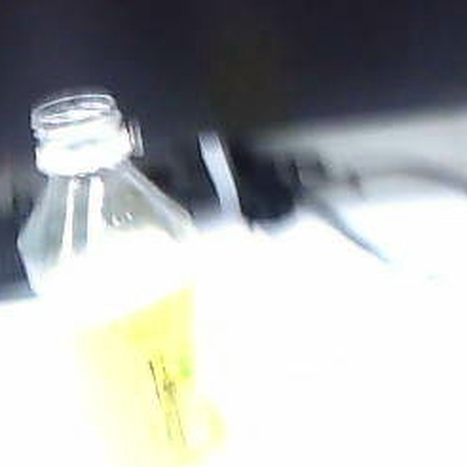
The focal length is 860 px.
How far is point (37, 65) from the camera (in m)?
0.493
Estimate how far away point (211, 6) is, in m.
0.471
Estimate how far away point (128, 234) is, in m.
0.292
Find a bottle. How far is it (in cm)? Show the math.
Pixel: (103, 243)
Edge pixels: (52, 313), (191, 251)
Apparent size = √((191 − 52)² + (313 − 251)²) = 152 px
True size ≈ 5.2 cm
Distance = focal length × true size / apparent size = 860 × 5.2 / 152 = 29.4 cm
